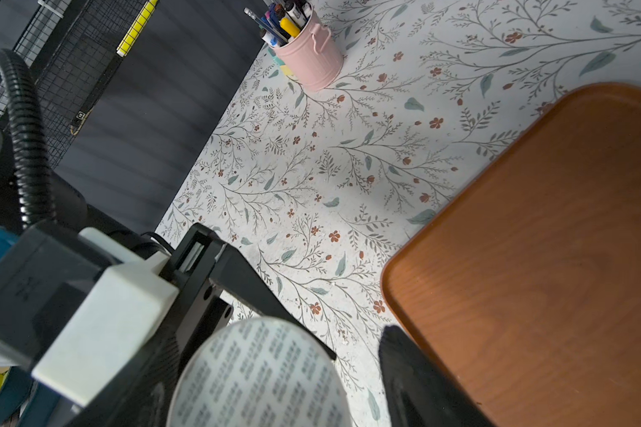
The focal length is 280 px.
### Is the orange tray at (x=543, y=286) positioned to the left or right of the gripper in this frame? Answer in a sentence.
To reach the orange tray, the hand has to go right.

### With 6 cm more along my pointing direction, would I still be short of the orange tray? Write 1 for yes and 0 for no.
1

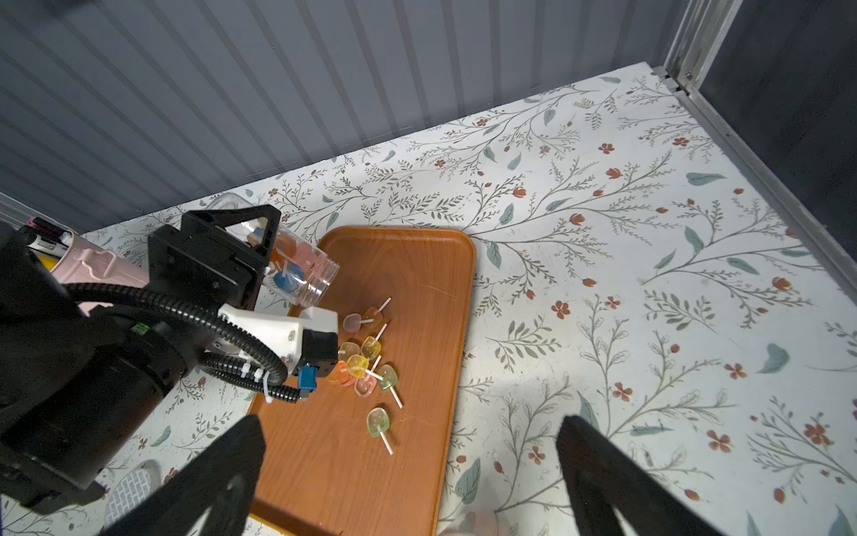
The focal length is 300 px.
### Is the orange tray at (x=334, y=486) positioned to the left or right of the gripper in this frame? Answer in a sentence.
To reach the orange tray, the hand has to go left.

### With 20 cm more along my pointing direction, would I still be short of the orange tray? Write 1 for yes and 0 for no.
0

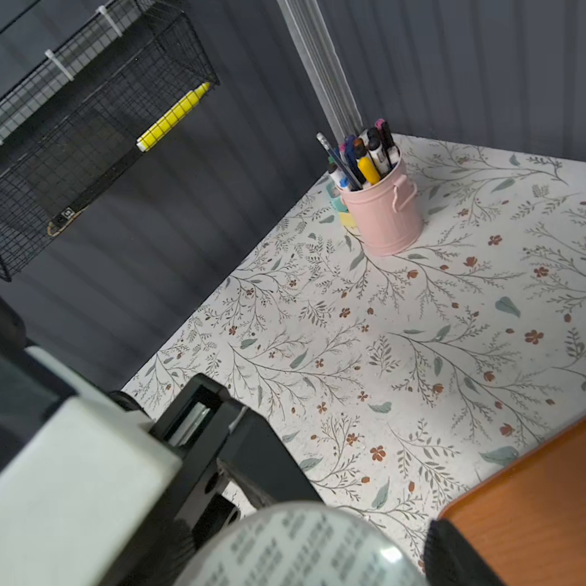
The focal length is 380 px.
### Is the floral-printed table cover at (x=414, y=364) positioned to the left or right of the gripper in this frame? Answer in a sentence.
To reach the floral-printed table cover, the hand has to go right.

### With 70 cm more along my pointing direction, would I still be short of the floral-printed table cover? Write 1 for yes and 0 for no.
0

